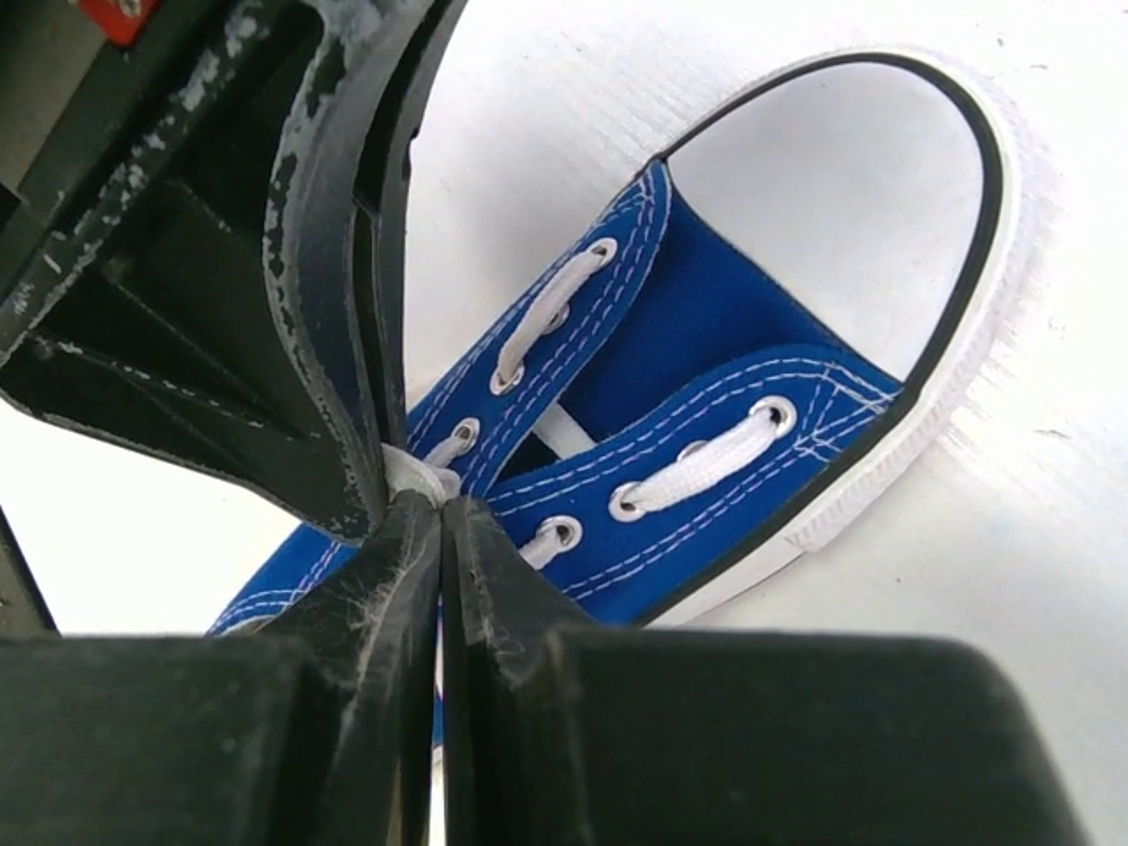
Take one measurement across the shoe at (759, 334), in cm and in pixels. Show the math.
Actual size ~ 8.5 cm
Opposite edges: (616, 198), (904, 471)
Apparent size = sqrt((904 - 616)**2 + (471 - 198)**2) = 397 px
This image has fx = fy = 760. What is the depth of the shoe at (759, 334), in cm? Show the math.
Depth = focal length * actual size / apparent size = 760 * 8.5 / 397 = 16.3 cm
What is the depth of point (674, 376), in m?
0.16
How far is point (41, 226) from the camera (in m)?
0.09
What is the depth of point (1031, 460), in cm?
16.2
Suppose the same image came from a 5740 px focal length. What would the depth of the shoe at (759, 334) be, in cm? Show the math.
Depth = focal length * actual size / apparent size = 5740 * 8.5 / 397 = 122.9 cm
